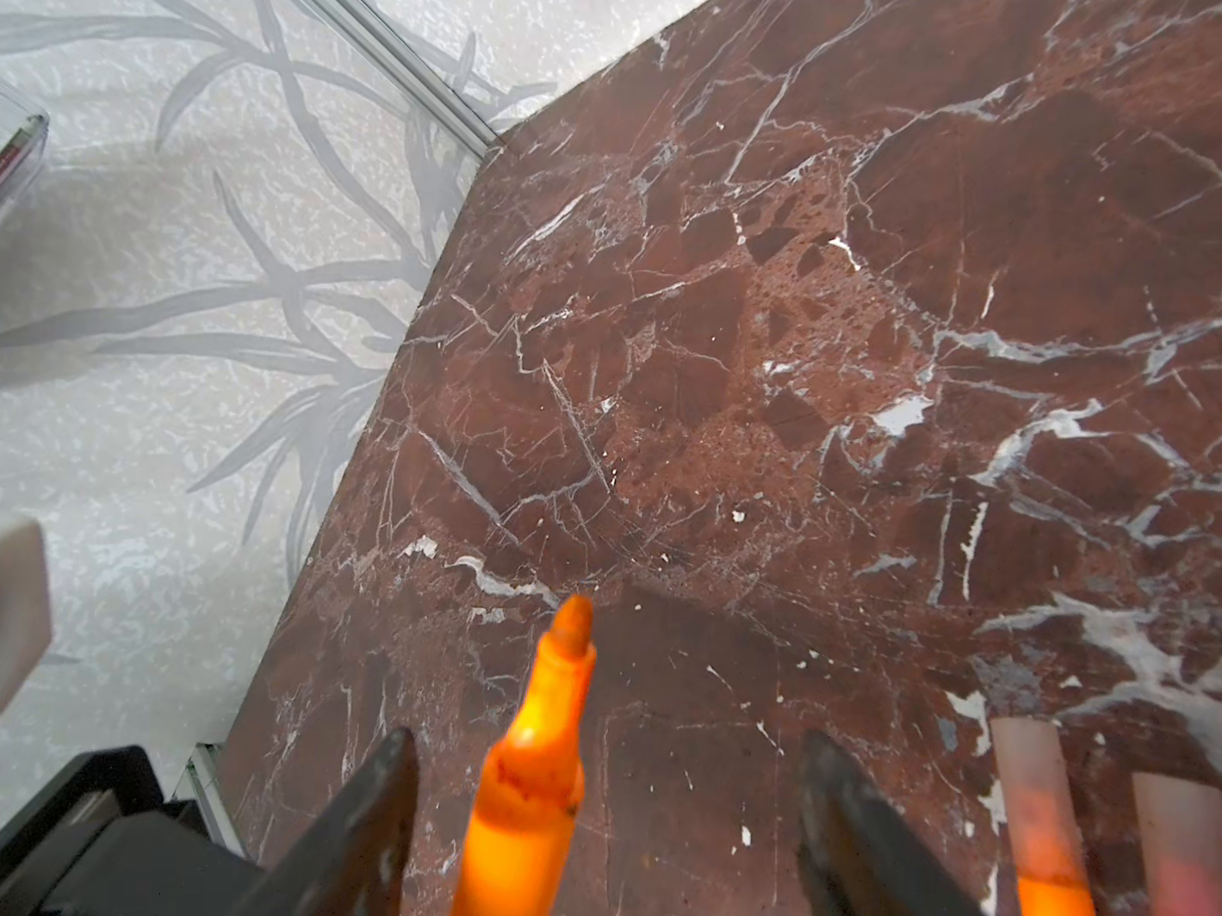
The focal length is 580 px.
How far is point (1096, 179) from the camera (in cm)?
21.8
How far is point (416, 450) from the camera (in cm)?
51.6
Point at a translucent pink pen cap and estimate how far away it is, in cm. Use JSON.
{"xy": [1178, 807], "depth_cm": 13.7}
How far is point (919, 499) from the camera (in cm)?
21.5
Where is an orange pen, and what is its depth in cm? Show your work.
Location: (529, 796)
Endpoints: (485, 758), (584, 783)
Size in the image = √((584 − 485)² + (783 − 758)²) = 102 px
Physical size ≈ 1.4 cm
Distance = focal length × physical size ÷ size in the image = 580 × 1.4 ÷ 102 = 8.0 cm
